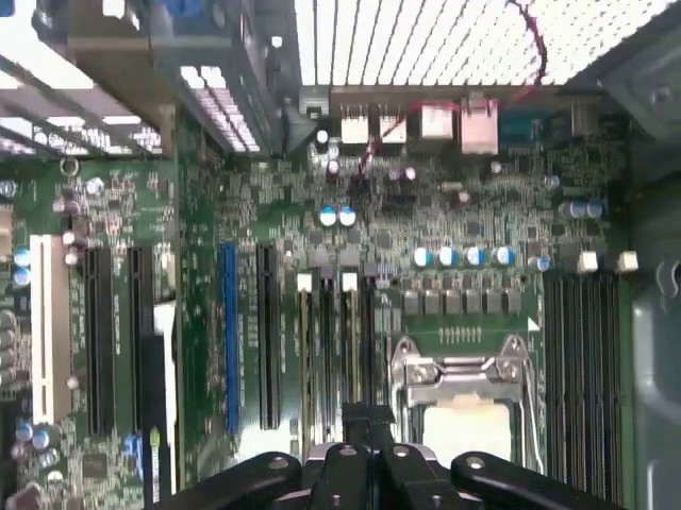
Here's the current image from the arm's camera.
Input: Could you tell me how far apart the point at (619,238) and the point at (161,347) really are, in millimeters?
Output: 222 mm.
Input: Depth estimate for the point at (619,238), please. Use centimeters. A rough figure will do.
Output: 22 cm.
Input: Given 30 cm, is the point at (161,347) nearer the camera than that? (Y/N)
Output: Y.
